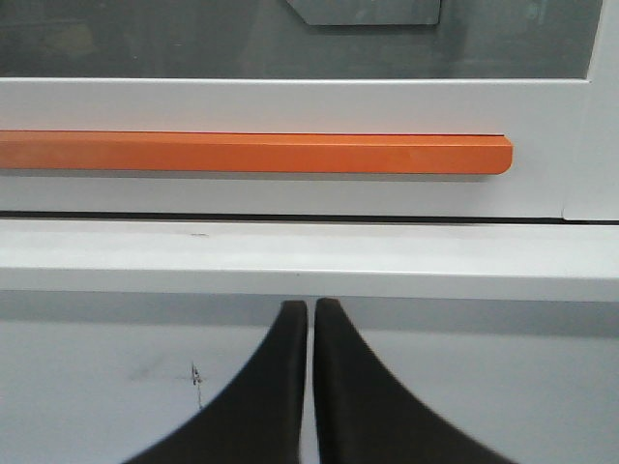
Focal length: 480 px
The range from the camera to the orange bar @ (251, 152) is 13.5 inches.
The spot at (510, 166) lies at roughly 13.4 inches from the camera.
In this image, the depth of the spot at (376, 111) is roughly 13.8 inches.
